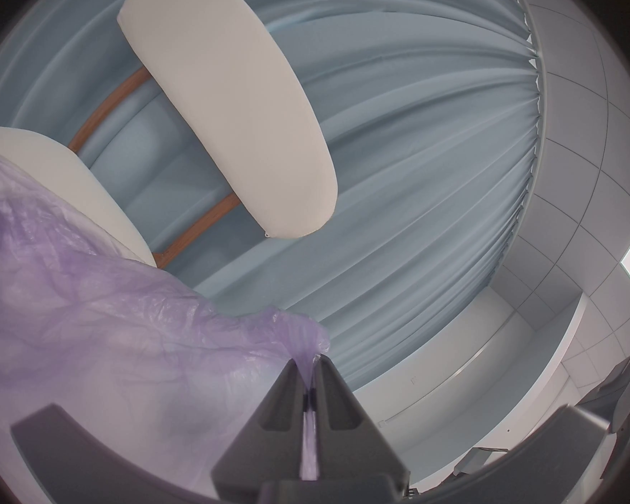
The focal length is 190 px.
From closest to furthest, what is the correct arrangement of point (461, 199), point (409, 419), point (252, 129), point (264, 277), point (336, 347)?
point (252, 129), point (264, 277), point (461, 199), point (336, 347), point (409, 419)

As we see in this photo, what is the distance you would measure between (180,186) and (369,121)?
46.0 cm

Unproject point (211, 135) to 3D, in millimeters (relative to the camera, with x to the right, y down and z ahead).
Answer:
(-163, -191, 247)

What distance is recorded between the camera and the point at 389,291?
0.799 metres

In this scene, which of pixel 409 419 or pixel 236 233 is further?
pixel 409 419

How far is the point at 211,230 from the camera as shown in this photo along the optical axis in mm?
396

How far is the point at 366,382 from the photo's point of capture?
7.060 feet

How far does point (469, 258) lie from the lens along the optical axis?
105.4 centimetres

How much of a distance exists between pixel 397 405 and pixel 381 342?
165.3 cm

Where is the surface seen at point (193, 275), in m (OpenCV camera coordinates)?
(-0.293, 0.055, 0.395)

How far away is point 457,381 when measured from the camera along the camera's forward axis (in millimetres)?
1728

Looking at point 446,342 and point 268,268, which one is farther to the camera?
point 446,342

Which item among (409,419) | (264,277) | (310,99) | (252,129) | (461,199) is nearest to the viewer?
(252,129)

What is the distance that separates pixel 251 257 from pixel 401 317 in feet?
3.397

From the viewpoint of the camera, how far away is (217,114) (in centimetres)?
22.6

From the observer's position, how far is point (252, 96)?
0.744 feet

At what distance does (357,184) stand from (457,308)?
7.337 feet

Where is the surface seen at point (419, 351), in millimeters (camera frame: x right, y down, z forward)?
(1459, 1344, 2181)

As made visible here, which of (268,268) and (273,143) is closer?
(273,143)

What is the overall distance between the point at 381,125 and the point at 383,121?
13 millimetres

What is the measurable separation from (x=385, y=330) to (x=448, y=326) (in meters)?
1.830

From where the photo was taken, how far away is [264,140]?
258 millimetres

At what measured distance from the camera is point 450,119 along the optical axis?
1.389ft
